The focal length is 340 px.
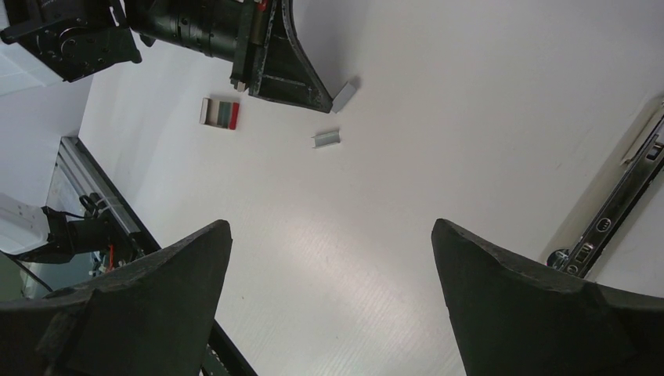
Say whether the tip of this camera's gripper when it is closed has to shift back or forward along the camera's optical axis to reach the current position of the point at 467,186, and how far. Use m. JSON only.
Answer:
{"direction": "forward", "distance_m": 0.153}

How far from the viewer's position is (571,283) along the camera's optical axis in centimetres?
8.0

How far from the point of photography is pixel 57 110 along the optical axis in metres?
0.75

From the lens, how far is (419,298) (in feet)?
1.08

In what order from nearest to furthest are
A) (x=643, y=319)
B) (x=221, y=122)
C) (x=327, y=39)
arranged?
(x=643, y=319)
(x=327, y=39)
(x=221, y=122)

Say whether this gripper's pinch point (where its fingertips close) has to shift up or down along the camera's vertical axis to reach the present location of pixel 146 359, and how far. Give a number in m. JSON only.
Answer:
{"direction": "down", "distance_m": 0.025}

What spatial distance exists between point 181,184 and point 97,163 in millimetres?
300

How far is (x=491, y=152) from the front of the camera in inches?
11.49

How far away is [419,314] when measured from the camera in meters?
0.33

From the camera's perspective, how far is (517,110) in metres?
0.28

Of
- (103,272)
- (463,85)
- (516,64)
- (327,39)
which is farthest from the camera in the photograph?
(103,272)

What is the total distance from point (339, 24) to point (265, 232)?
0.26m

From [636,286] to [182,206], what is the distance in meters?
0.55

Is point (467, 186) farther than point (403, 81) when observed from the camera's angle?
No

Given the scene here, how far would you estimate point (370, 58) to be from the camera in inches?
13.89

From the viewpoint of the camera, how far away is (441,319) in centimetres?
31.7

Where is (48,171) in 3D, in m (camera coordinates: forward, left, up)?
(0.807, 0.694, 0.040)

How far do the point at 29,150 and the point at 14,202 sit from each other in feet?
1.21

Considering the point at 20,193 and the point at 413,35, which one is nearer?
the point at 413,35

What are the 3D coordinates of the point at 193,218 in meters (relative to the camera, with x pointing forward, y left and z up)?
(0.518, 0.218, -0.046)

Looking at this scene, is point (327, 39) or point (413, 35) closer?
point (413, 35)

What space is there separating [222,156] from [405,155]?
0.27 meters

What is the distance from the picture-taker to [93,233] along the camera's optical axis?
60.9 centimetres

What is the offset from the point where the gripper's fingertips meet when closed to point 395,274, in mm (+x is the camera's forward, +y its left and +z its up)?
(191, -63, -70)

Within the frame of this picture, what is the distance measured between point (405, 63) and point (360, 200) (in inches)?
5.71

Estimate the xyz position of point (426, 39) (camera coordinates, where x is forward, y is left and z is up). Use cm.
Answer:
(32.1, -8.7, 14.3)

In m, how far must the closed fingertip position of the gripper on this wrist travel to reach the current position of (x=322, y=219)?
0.24
